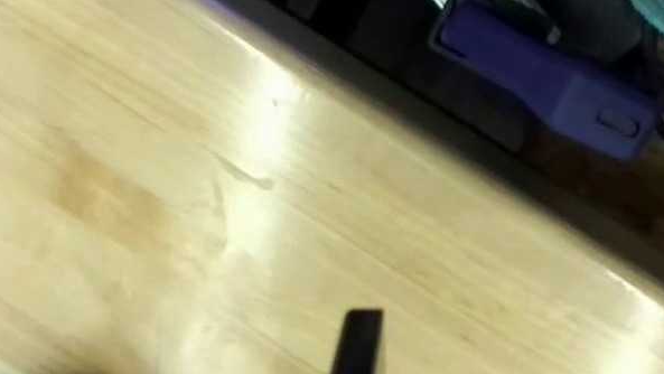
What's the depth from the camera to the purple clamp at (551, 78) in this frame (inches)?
9.6 inches

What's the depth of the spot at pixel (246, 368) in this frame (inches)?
12.9 inches

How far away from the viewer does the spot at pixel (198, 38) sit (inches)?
11.8 inches

